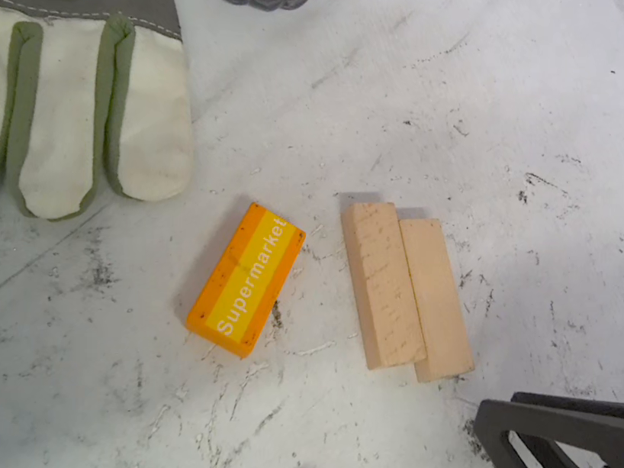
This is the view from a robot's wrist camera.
In the picture, does the path from the orange rectangular block at [229, 312] to the cream-and-green cloth glove go down or up?
Up
Versus the cream-and-green cloth glove, is the orange rectangular block at [229, 312] further right or further left in the image?
Right
Is the measured width of the orange rectangular block at [229, 312] above 10 millimeters?
Yep
